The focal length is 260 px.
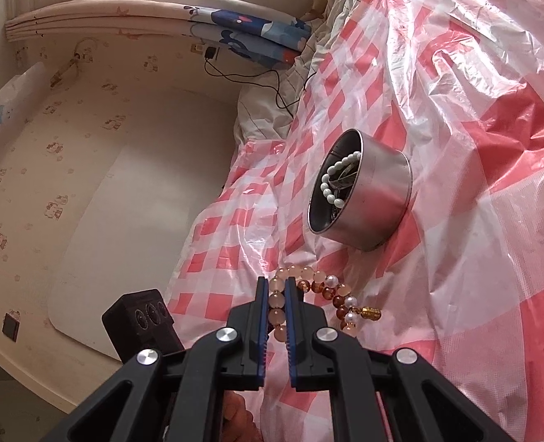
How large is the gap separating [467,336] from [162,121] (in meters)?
1.329

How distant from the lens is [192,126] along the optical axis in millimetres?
1148

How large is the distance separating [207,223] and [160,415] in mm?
633

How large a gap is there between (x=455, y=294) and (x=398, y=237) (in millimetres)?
71

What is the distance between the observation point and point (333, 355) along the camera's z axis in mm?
68

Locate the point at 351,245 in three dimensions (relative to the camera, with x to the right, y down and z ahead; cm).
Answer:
(6.8, 2.1, 21.1)

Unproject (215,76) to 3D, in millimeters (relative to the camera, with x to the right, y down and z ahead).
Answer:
(-267, -678, 1040)

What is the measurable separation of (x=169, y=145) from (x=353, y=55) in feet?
3.009

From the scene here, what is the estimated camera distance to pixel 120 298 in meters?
0.163

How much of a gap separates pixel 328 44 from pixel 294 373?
2.588ft

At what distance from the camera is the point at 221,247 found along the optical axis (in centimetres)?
56.6

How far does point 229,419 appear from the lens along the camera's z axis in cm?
17.4

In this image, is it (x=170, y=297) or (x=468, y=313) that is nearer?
(x=468, y=313)

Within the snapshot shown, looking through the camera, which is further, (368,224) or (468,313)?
(368,224)

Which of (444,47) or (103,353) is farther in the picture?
(103,353)

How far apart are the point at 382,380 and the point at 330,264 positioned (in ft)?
0.671

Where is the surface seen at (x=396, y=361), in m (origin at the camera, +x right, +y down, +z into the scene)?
(0.037, 0.042, 0.061)

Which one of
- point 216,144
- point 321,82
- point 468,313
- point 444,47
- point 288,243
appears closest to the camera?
point 468,313

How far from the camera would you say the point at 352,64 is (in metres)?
0.387

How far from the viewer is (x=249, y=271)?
1.617 ft

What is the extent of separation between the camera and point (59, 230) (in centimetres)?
73.9

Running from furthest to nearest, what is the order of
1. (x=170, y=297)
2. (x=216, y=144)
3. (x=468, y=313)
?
(x=216, y=144) → (x=170, y=297) → (x=468, y=313)

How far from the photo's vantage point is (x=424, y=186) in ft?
0.443
